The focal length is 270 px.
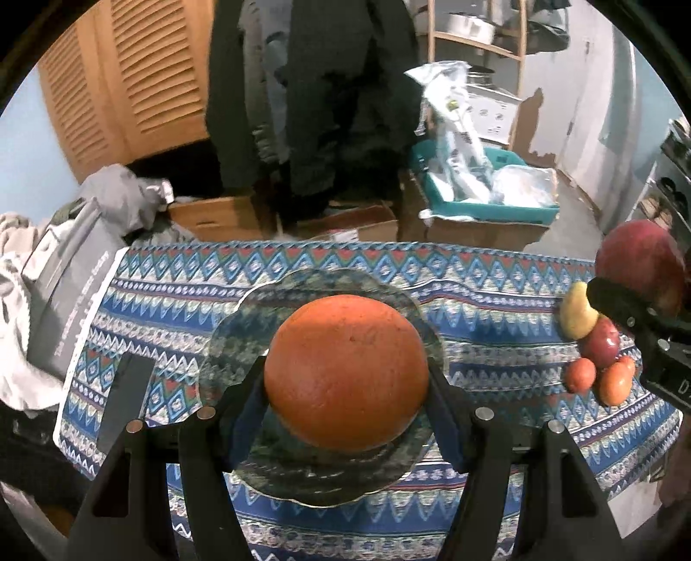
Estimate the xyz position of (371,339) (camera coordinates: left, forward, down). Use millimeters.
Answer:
(-9, 89, 17)

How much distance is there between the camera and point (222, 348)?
26.6 centimetres

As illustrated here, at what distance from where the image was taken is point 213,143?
0.480 m

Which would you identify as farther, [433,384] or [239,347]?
[239,347]

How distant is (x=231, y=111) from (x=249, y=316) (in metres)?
0.447

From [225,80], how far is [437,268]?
1.777 feet

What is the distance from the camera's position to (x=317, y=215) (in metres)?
0.790

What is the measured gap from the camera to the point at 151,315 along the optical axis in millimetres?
323

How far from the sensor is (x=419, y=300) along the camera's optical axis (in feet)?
1.007

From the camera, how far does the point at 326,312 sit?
0.097m

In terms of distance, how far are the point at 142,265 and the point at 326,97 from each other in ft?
1.442

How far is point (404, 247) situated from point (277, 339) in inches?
11.40

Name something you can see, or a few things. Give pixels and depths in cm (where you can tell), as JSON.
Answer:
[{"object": "small red apple", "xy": [600, 345]}, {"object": "grey box", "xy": [65, 285]}, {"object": "teal crate", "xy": [488, 207], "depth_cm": 46.5}, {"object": "patterned tablecloth", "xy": [497, 315], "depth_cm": 29.9}, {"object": "table stand cardboard boxes", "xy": [346, 225], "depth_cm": 73.6}, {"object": "clear glass plate", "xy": [242, 319]}]

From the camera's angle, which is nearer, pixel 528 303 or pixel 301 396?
pixel 301 396

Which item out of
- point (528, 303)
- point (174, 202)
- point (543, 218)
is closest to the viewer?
point (528, 303)

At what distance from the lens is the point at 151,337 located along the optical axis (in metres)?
0.303

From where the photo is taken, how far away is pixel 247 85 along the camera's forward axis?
37.7cm

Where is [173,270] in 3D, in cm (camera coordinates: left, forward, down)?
(26.9, 35.8, -3.3)
